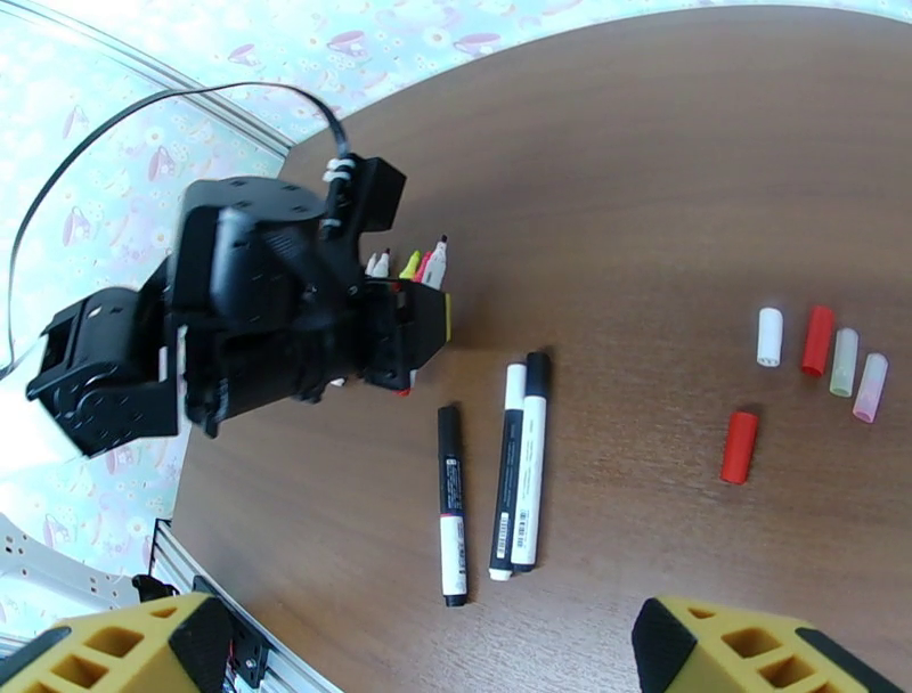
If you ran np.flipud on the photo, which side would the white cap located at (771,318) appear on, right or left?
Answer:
right
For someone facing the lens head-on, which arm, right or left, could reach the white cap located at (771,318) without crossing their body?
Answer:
left
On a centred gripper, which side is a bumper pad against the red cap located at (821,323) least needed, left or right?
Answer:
left
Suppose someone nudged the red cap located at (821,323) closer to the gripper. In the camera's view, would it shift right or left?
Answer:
left
